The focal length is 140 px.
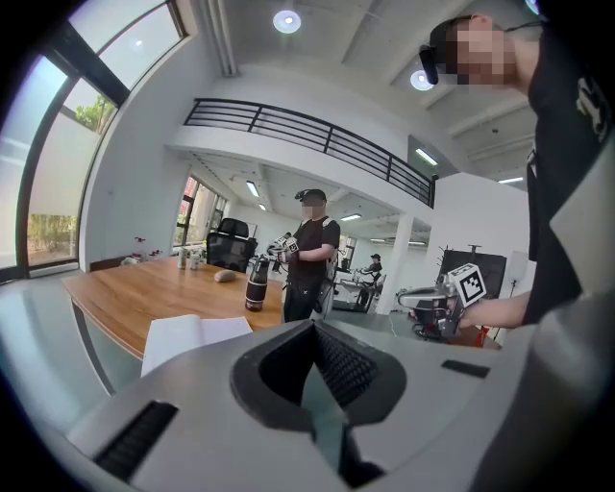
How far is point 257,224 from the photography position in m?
5.89

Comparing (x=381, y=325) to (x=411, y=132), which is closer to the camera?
(x=381, y=325)

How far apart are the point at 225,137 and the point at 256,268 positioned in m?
2.79

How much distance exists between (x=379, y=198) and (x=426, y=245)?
3251 mm

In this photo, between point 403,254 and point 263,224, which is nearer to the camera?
point 403,254

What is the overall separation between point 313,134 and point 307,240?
2.54 metres

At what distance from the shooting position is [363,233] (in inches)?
207.19

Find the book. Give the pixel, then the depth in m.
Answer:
(192, 335), 0.333 m

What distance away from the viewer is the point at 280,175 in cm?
331.1

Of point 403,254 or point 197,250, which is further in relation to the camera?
point 197,250

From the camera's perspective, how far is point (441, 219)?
2.75 m

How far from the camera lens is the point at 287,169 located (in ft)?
7.92

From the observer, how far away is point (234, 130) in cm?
202.1

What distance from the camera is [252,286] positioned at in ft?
2.04

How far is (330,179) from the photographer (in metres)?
2.44

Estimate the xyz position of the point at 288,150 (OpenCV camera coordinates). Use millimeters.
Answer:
(-378, -1702, 2244)

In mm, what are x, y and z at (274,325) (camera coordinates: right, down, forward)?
(-157, 339, 577)

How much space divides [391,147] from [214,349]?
4.32m
